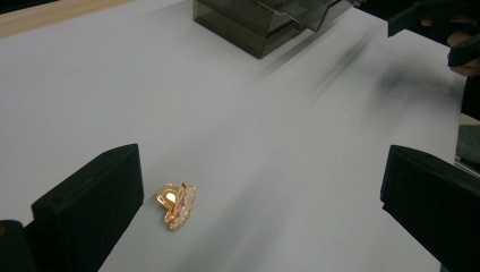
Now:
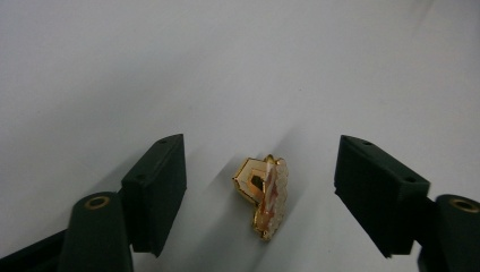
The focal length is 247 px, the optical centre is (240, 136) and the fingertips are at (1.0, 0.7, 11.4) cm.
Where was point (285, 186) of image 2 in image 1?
[192, 202]
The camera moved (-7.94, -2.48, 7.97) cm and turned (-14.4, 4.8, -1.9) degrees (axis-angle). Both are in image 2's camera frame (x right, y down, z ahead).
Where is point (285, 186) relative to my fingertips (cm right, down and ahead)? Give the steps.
In image 1: (192, 202)
Lens distortion: small
Without the rotation = (192, 202) rotated by (14.4, -4.8, 1.9) degrees = (171, 137)
Shift in x = 171 − 285 = -114 px
Pixels from centre = 171 − 240 = -69 px
Depth = (focal length × move right − pixels from centre × move ahead) / shift = (247 × (-7.94) − (-69) × 7.97) / (-114) = (-1961.18 − (-549.93)) / (-114) = -1411.25 / (-114) = 12.4 cm
Right of the camera = (x − centre x) × depth / focal length = (285 − 240) × 12.4 / 247 = 2.3 cm
Down from the camera = (y − centre y) × depth / focal length = (186 − 136) × 12.4 / 247 = 2.5 cm
Offset = (right, down, depth) − fingertips = (2.3, 2.5, 12.4) − (1.0, 0.7, 11.4) = (1.3, 1.8, 1.0) cm
Between the fingers? no
